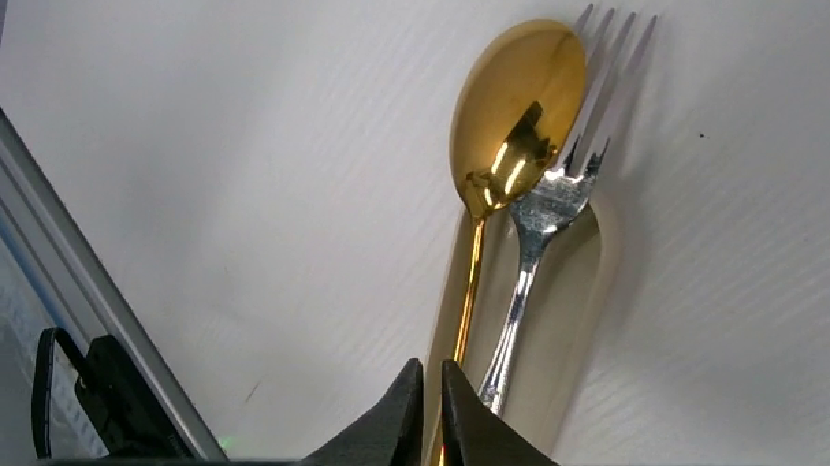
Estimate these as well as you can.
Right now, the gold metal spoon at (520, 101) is 3.2 inches from the gripper tips.
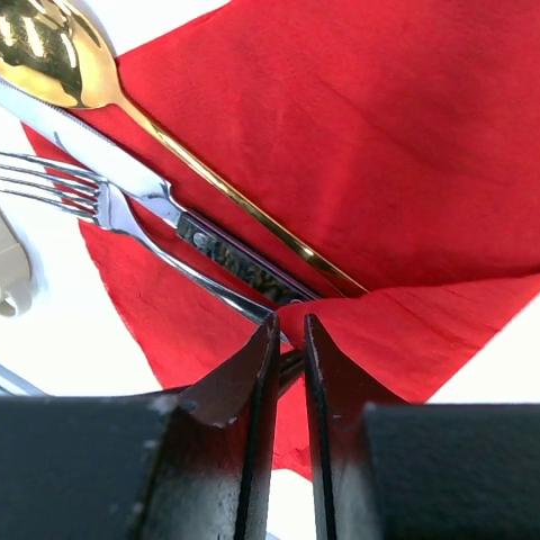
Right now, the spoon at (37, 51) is 4.9 inches from the gripper tips.
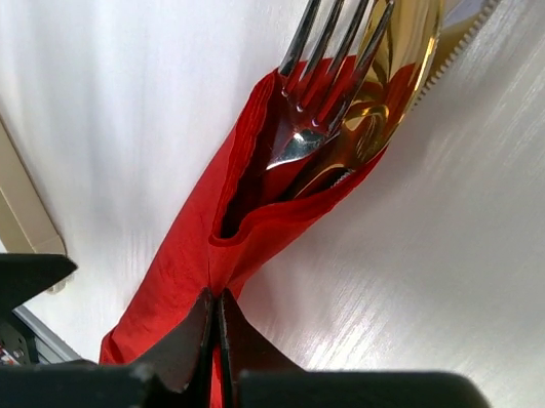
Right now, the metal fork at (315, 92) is 3.0 inches from the gripper tips.
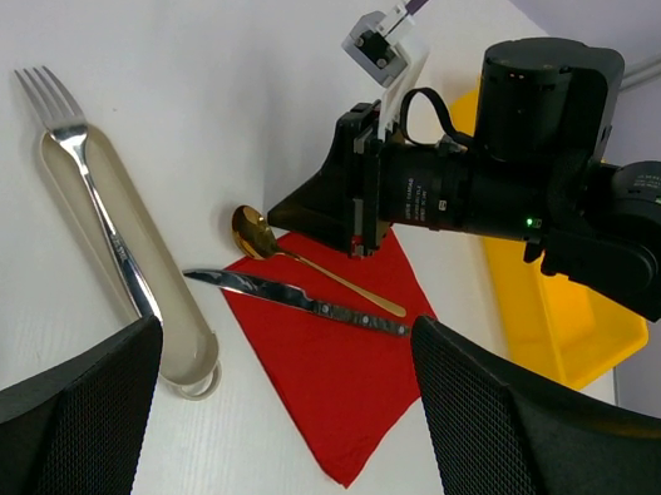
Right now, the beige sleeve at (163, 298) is 8.6 inches from the gripper tips.
